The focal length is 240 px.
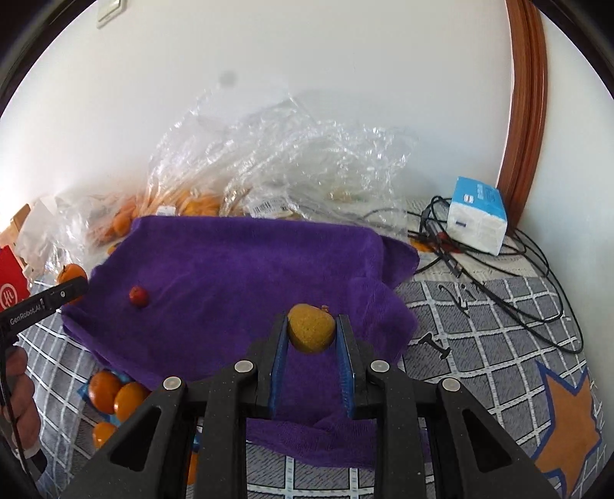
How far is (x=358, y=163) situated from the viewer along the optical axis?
0.977 ft

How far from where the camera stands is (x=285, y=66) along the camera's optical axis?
271 millimetres

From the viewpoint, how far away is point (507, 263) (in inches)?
9.90

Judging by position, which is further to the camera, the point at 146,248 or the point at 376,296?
the point at 146,248

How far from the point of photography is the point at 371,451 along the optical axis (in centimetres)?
9.6

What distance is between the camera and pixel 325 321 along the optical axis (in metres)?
0.114

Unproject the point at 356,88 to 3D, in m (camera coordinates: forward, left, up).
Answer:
(0.292, -0.070, 0.270)

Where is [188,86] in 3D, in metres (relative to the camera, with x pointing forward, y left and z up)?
(0.278, 0.208, 0.296)

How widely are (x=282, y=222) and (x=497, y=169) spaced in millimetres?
451

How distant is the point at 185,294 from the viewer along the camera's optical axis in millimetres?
226

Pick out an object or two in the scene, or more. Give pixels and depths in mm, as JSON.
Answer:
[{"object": "tissue pack", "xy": [478, 219], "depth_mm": 253}, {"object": "small yellow-orange fruit", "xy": [310, 328], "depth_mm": 111}, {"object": "small red fruit", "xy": [138, 296], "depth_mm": 206}]

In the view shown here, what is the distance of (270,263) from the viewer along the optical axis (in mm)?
259

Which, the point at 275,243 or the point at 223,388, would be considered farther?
the point at 275,243

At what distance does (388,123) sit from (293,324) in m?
0.360

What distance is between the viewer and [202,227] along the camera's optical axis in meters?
0.282

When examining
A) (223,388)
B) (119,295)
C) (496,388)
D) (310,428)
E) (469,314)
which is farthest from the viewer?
(119,295)

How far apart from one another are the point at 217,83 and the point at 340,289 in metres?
0.369

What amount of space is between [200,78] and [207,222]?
0.849 feet
